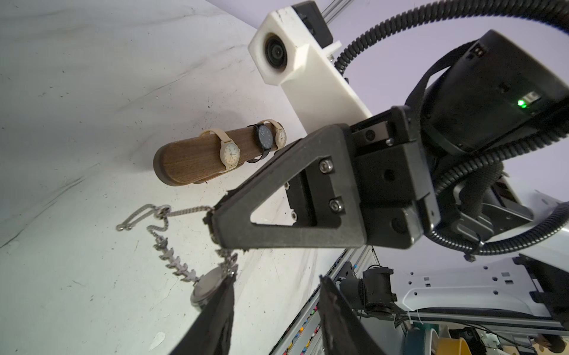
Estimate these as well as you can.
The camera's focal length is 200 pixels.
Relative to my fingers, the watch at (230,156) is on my left.
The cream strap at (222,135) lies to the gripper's left.
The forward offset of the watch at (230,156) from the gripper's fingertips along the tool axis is twenty centimetres.
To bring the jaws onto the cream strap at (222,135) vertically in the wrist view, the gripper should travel one centimetre up.
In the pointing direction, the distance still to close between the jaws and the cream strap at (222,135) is twenty-one centimetres.
